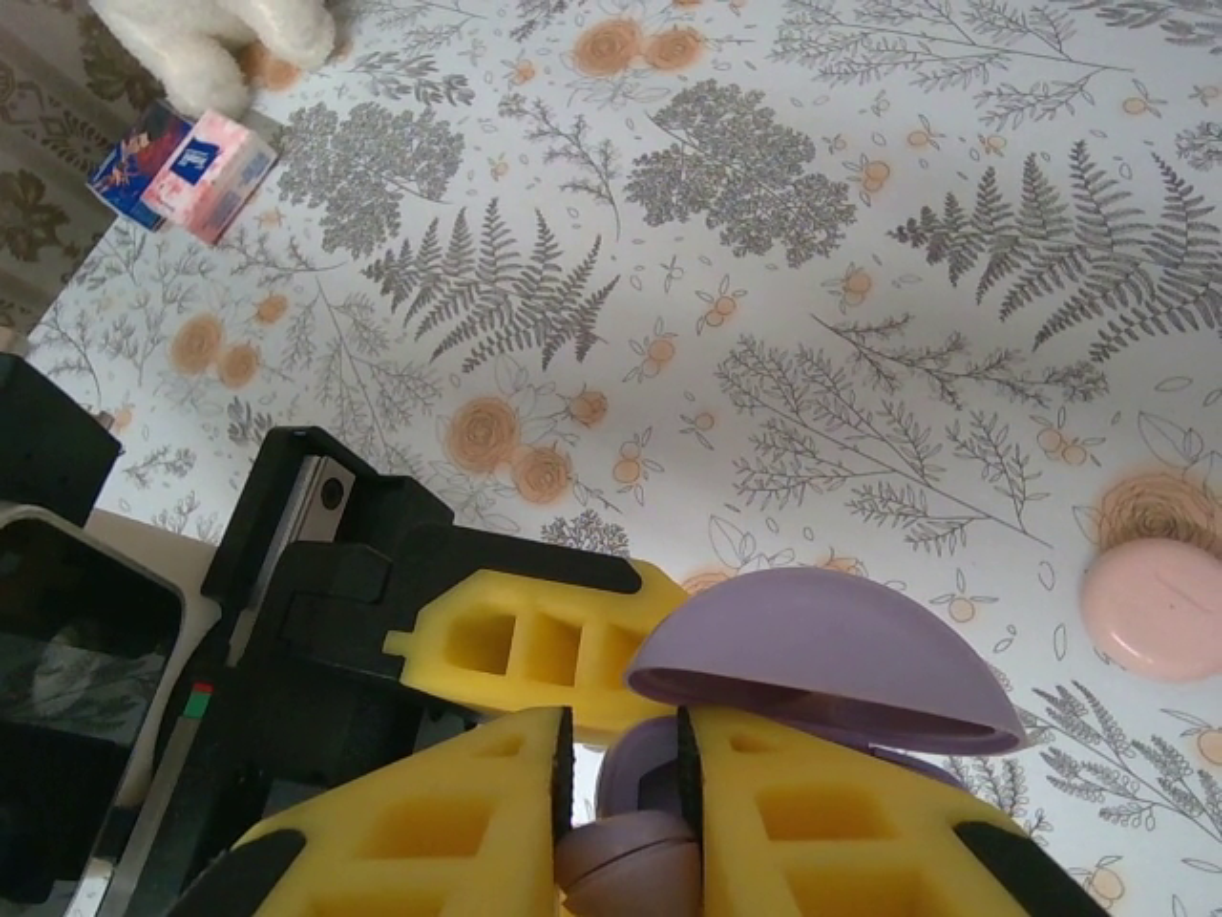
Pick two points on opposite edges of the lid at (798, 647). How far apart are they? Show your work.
Real size: about 3.8 cm
Edges: (668, 618), (1005, 694)
Size in the image = sqrt((1005 - 668)^2 + (694 - 618)^2) = 345 px
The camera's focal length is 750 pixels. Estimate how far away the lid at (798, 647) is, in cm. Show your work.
Depth = focal length * real size / size in the image = 750 * 3.8 / 345 = 8.3 cm
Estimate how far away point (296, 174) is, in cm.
47.5
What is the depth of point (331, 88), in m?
0.49
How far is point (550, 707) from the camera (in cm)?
8.8
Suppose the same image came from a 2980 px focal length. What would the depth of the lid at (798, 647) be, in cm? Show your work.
Depth = focal length * real size / size in the image = 2980 * 3.8 / 345 = 32.8 cm
